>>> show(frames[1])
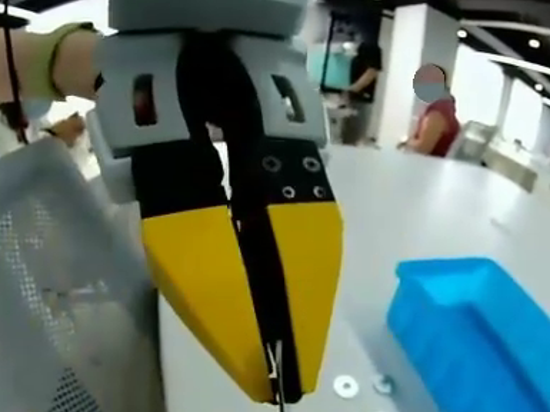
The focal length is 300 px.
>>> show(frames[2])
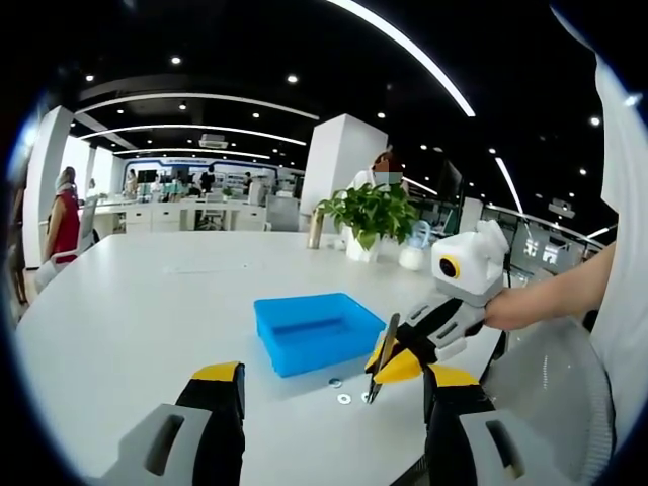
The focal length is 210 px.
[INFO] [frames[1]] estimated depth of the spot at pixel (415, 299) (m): 0.188
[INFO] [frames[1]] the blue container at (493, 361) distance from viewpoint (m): 0.179
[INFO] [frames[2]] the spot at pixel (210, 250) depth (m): 0.666
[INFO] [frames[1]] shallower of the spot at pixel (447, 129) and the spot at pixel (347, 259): spot at pixel (347, 259)
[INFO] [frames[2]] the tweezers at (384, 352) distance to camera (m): 0.198
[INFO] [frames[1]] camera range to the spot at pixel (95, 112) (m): 0.074
